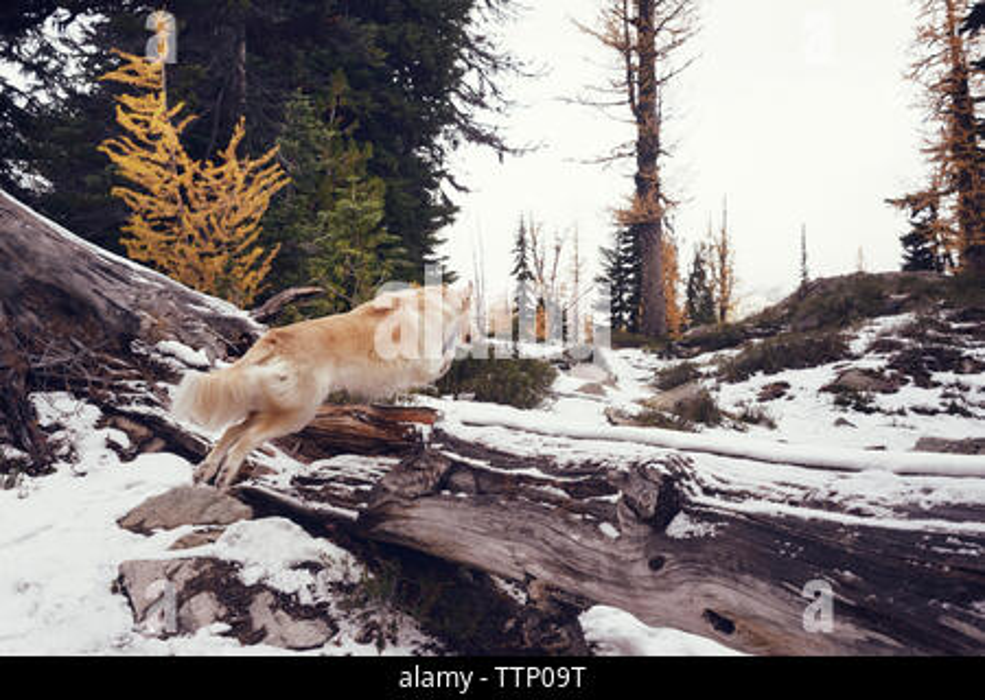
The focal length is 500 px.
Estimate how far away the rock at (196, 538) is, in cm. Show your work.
Edges: (171, 544), (223, 532)
Real size ≈ 32.2 cm
Apparent size = sqrt((223 - 171)^2 + (544 - 532)^2) = 53 px
Distance from the camera = focal length * real size / apparent size = 500 * 32.2 / 53 = 303.8 cm
